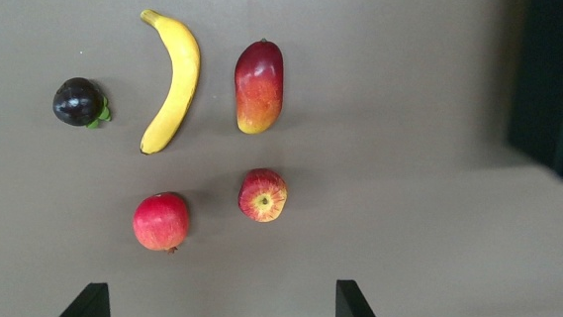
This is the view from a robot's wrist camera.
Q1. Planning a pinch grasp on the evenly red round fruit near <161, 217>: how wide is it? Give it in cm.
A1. Just about 7 centimetres.

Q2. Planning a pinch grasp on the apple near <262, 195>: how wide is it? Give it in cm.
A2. Just about 6 centimetres.

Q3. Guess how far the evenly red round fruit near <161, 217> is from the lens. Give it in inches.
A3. Roughly 20 inches.

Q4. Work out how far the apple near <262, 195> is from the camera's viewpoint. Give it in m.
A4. Looks like 0.52 metres.

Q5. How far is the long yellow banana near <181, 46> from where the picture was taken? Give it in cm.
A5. The depth is 49 centimetres.

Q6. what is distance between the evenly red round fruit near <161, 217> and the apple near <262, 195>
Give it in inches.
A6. The distance is about 5 inches.

